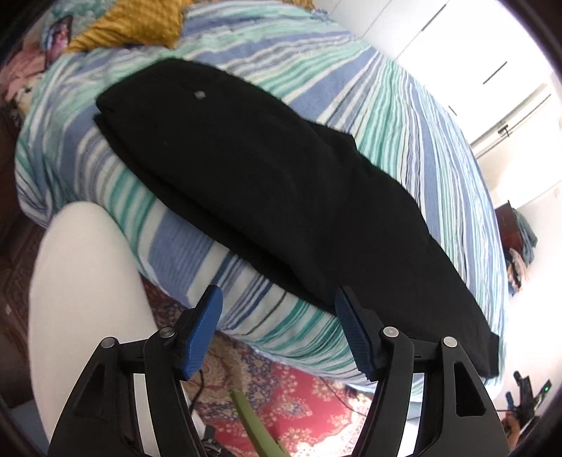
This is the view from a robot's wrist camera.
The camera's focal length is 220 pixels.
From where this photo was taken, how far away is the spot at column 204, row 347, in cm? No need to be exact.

8 centimeters

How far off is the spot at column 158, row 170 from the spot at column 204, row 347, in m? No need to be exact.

0.13 meters

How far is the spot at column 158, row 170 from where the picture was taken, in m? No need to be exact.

0.14 meters

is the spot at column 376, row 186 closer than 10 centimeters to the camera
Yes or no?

no

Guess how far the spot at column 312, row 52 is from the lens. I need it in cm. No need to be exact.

42 centimeters

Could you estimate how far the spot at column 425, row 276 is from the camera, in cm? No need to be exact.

24 centimeters

